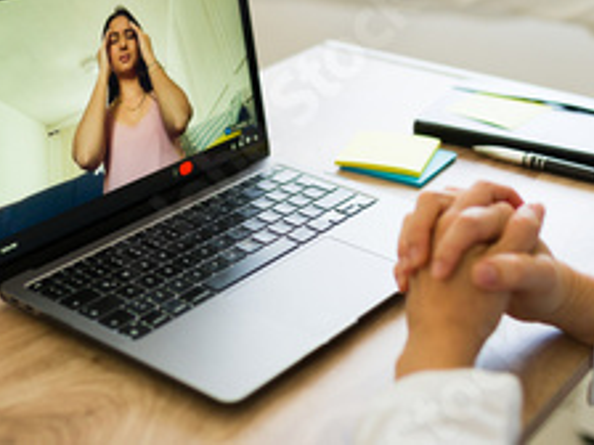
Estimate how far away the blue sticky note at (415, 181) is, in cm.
111.1
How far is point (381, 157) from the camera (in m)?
1.132
